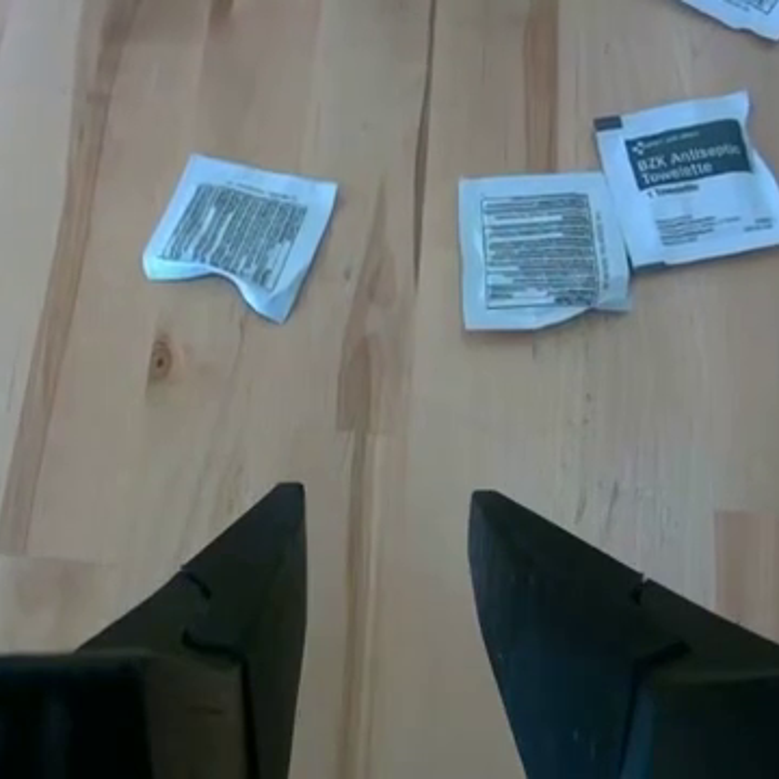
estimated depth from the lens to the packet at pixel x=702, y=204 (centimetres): 22
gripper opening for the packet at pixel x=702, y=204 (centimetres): 5
